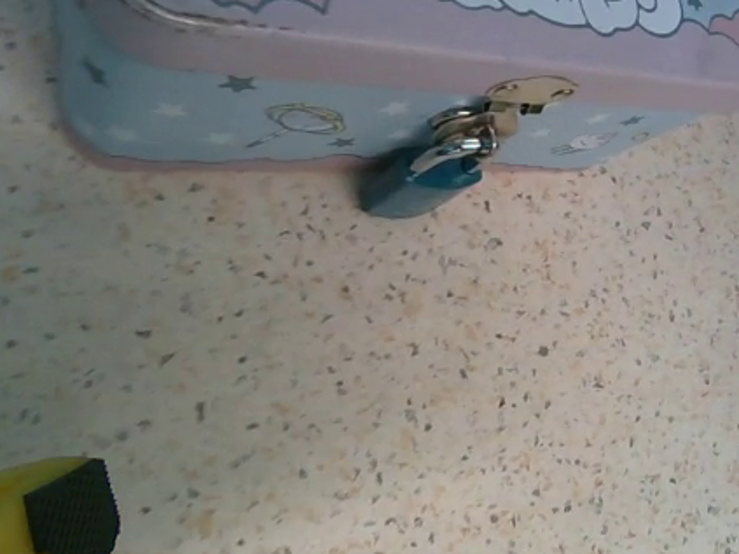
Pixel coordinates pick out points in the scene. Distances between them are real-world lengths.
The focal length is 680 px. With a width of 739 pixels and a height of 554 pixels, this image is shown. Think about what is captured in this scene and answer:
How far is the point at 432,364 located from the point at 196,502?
0.230 ft

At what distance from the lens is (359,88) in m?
0.13

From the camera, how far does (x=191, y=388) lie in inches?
6.36

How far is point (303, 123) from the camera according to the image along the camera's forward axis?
0.483 feet

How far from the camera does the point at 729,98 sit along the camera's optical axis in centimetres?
16.5

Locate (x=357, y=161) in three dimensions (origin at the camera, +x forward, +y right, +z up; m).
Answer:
(0.183, -0.003, 0.031)

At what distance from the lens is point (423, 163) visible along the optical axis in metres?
0.16

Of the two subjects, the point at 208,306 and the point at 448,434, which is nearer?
the point at 208,306

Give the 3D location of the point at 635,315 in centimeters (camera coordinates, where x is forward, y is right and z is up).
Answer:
(23.0, 9.2, -1.3)

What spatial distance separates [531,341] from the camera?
0.680 feet

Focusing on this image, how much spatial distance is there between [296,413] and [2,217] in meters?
0.08

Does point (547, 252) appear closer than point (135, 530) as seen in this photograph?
No

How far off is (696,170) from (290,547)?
20.7 cm

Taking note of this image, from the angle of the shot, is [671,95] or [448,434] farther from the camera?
[448,434]

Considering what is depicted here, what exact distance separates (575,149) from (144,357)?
134 millimetres

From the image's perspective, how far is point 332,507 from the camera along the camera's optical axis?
170 millimetres

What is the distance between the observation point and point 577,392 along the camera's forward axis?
0.21 m

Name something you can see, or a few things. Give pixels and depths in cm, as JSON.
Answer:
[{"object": "padlock", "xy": [423, 175], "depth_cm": 16.9}, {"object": "tin box", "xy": [397, 4], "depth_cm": 11.5}]
